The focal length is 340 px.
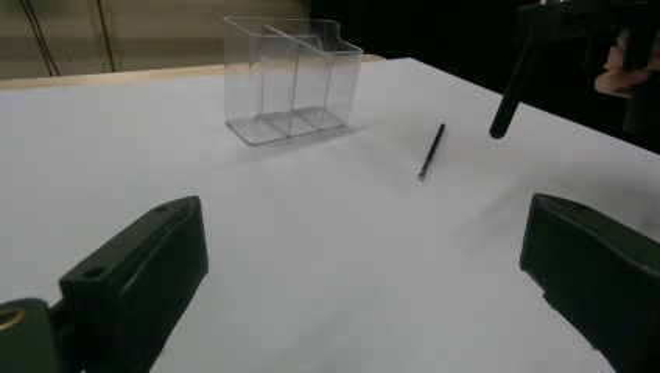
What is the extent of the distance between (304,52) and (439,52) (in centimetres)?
84.7

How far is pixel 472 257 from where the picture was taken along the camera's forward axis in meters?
0.247

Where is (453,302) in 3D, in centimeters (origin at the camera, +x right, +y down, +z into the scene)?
(7.7, 7.2, 21.1)

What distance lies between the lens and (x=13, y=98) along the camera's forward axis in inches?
12.55

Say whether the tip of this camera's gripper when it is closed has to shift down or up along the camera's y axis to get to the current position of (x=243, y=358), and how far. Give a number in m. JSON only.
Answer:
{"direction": "down", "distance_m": 0.075}

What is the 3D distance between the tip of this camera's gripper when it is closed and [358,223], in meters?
0.145

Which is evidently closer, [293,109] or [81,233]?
[81,233]

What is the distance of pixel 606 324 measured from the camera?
0.066 meters

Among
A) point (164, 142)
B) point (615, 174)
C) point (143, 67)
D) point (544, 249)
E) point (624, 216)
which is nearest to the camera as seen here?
point (544, 249)

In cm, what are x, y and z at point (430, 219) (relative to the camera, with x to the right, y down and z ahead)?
(8.1, 2.7, 27.5)

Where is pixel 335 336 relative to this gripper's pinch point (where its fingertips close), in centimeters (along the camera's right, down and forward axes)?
(-0.7, 7.2, 6.6)

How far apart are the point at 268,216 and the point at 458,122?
0.328 m

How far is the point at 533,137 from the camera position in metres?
0.460

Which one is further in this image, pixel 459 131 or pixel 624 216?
pixel 459 131

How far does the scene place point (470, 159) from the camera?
376 mm

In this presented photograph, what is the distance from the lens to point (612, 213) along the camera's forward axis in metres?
0.331

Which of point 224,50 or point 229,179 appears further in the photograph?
point 224,50

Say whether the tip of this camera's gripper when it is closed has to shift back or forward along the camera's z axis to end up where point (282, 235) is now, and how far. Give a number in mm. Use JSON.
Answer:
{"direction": "forward", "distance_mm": 120}

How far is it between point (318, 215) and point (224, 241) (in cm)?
7.2

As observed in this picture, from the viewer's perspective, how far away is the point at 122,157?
27.4cm

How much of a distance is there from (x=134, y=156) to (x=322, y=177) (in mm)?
158

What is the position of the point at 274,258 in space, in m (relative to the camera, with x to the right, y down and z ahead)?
(-0.036, 0.046, 0.215)

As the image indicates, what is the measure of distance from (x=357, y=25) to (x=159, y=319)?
134.8 cm

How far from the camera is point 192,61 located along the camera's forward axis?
5.006 ft

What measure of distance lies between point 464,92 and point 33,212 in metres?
0.582

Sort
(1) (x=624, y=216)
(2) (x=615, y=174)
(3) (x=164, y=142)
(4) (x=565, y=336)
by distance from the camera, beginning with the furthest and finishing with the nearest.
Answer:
(2) (x=615, y=174) > (1) (x=624, y=216) > (3) (x=164, y=142) > (4) (x=565, y=336)

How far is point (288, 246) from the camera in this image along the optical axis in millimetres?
225
